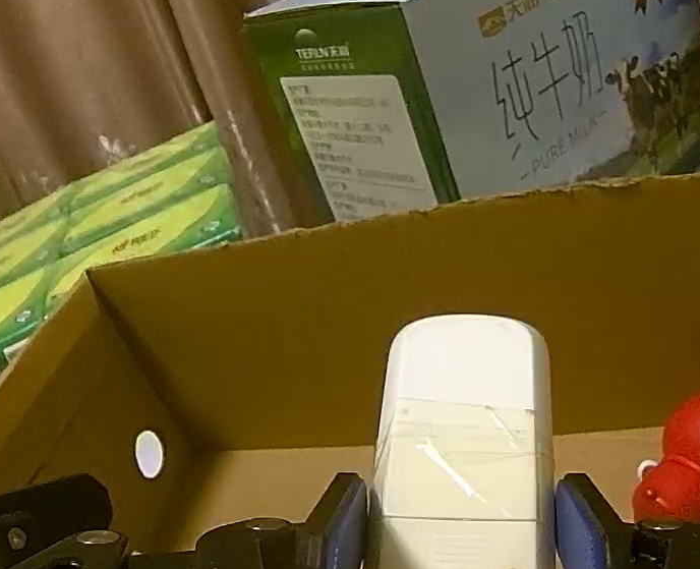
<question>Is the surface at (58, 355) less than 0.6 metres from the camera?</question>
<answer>yes</answer>
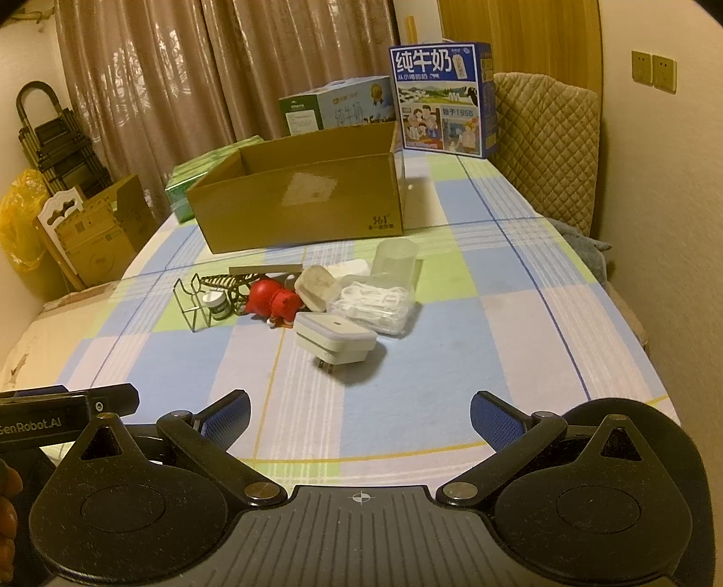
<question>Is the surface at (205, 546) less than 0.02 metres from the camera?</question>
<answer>no</answer>
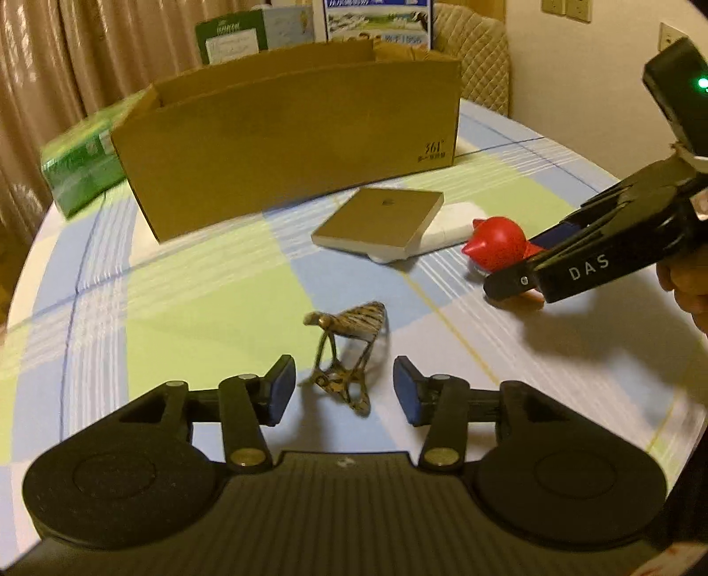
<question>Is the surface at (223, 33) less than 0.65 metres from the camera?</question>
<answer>yes</answer>
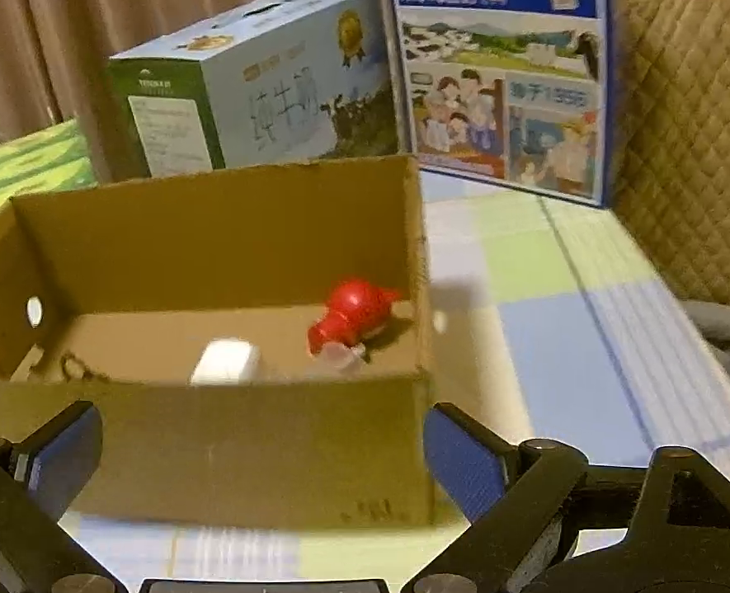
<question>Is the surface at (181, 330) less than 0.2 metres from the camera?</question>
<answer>no</answer>
